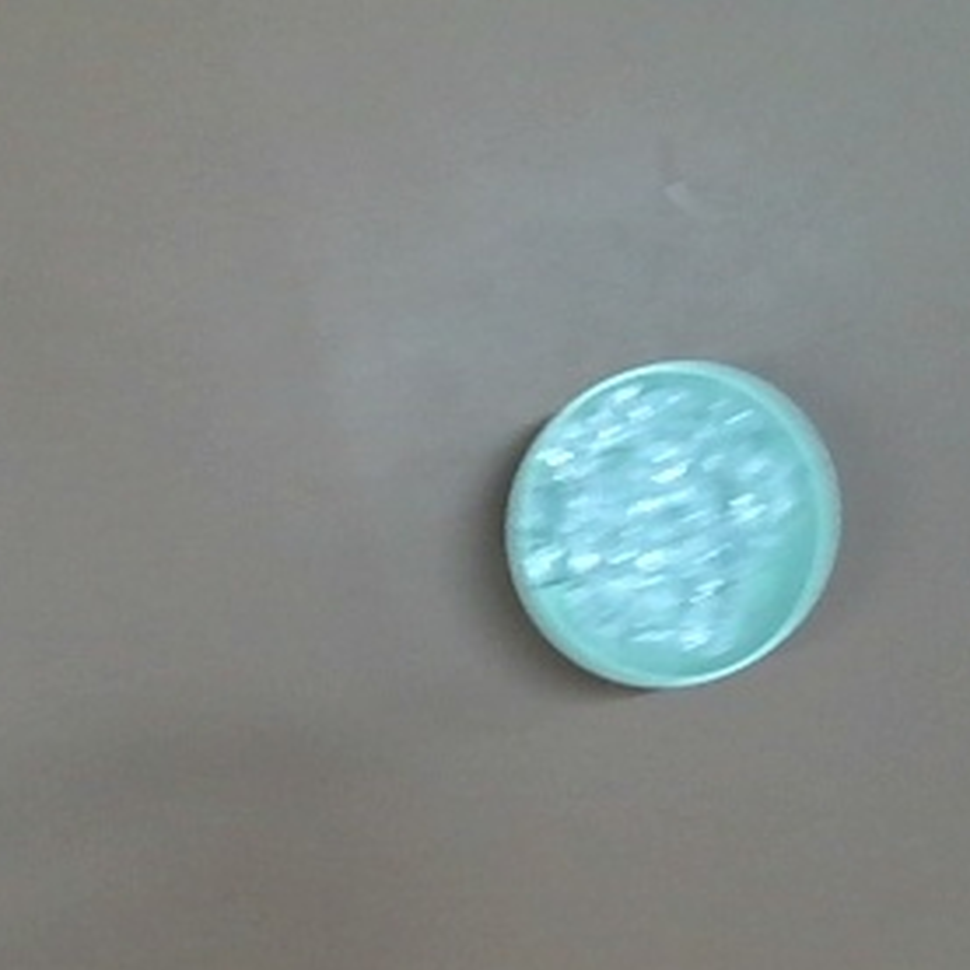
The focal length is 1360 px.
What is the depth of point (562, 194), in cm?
60.1
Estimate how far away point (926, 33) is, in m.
0.594
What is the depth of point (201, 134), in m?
0.597
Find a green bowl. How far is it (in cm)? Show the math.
Position in the image: (674, 509)
Edge pixels: (517, 577), (832, 471)
Apparent span = √((832 − 517)² + (577 − 471)²) = 332 px
Actual span ≈ 13.9 cm
Distance = focal length × actual span / apparent span = 1360 × 13.9 / 332 = 56.9 cm
